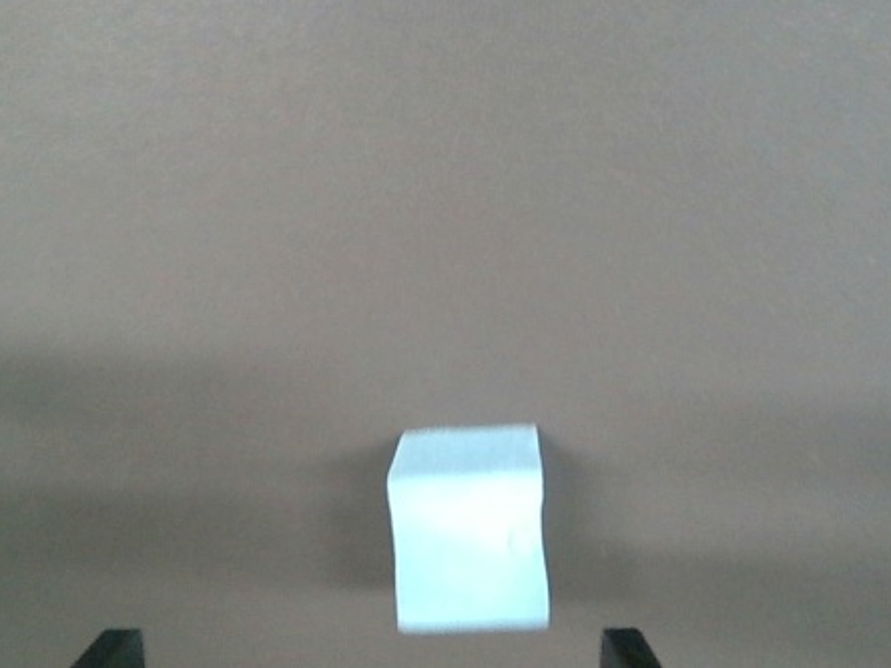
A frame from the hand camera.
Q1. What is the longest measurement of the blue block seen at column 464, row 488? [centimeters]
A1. 8.3 centimeters

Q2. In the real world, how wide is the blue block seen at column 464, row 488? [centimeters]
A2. 5.4 centimeters

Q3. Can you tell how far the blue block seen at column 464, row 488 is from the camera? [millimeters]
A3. 284 millimeters

